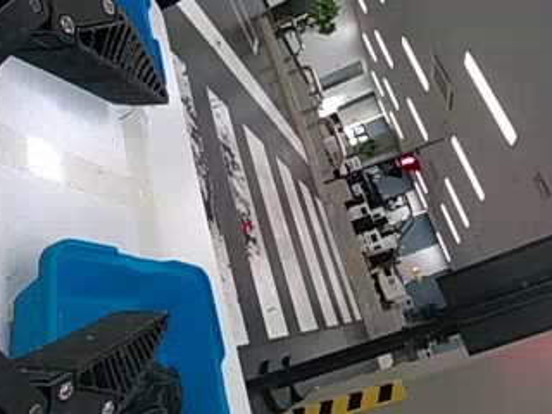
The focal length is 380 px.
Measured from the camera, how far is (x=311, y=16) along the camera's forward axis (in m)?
7.557

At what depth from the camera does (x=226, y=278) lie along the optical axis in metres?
2.408

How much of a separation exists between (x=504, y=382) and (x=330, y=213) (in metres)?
5.571

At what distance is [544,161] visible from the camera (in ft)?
11.637

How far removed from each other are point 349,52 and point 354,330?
18.183ft

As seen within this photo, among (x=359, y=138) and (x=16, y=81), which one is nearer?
(x=16, y=81)

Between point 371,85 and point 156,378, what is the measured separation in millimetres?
8227

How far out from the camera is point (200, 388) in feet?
1.499

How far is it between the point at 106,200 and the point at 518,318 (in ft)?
5.189

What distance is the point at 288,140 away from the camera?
20.584 feet

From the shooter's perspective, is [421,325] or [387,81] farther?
[387,81]

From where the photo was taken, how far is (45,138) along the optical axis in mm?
457

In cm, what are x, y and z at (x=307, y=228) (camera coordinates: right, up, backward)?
(44.3, -29.2, -508.4)

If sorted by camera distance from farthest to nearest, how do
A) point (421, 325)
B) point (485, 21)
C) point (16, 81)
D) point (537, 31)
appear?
1. point (485, 21)
2. point (537, 31)
3. point (421, 325)
4. point (16, 81)

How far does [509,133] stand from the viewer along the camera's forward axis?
405.0cm

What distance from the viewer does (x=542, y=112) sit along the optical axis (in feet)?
10.580

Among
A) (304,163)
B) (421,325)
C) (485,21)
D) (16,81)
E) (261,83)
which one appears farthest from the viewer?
(304,163)

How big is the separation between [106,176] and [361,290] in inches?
278.02

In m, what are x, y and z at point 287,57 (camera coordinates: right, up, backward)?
(0.249, 3.143, -7.852)

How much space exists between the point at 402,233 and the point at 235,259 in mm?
7025

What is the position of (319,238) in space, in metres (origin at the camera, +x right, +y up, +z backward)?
(0.666, -0.475, -5.564)

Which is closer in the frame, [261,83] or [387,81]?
[261,83]

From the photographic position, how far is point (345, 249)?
7.516 metres
